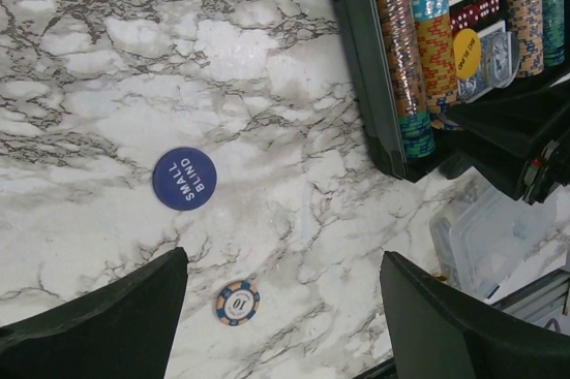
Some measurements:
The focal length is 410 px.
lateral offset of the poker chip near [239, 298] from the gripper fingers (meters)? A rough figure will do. It's 0.05 m to the left.
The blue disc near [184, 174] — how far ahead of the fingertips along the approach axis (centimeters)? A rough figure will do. Roughly 13 cm ahead of the tips.
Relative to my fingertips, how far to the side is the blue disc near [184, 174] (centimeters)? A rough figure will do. Maybe 8 cm to the left.
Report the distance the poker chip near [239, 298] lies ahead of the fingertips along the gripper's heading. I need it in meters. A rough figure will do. Estimated 0.08 m.
